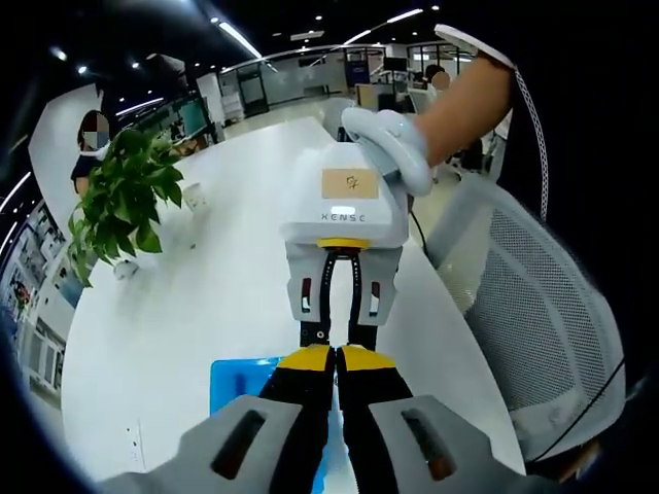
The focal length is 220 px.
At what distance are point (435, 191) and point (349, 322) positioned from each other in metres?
1.885

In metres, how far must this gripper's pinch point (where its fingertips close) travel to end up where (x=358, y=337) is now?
0.043

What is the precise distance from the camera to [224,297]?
1.131 feet

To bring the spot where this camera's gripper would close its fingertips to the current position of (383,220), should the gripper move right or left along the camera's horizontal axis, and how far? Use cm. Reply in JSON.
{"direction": "right", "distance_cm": 1.9}

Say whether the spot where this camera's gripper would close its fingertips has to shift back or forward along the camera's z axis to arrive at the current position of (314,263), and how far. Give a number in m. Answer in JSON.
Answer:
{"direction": "forward", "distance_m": 0.044}

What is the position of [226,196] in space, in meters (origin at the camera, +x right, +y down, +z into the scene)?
(-0.340, -0.167, 0.615)

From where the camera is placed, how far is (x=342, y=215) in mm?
95

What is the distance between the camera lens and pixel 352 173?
0.320ft

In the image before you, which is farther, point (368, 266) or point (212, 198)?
point (212, 198)

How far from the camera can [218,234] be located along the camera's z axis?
0.478 metres

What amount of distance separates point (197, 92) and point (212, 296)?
5.238 feet

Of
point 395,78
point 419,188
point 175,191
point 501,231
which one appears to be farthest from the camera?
point 395,78

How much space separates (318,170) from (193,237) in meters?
0.533

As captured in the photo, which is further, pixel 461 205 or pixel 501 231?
pixel 461 205

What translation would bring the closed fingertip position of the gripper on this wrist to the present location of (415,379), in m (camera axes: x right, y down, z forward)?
(0.098, 0.103, 0.106)

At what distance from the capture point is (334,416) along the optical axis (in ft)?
0.663

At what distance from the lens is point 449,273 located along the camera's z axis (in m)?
0.343

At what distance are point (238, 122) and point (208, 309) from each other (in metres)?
6.306

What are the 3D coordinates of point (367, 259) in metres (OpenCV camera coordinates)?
(0.024, 0.008, 0.155)

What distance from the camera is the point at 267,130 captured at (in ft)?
3.999

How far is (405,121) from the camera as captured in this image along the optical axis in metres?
0.092

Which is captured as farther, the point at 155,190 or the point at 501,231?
the point at 155,190

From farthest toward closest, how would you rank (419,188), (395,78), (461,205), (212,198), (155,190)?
(395,78), (212,198), (155,190), (461,205), (419,188)

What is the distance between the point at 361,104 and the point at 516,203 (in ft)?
16.284

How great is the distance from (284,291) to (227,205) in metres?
0.381

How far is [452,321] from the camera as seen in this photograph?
0.870 feet

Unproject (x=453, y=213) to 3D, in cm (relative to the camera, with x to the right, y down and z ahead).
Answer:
(19.0, -5.6, 30.5)
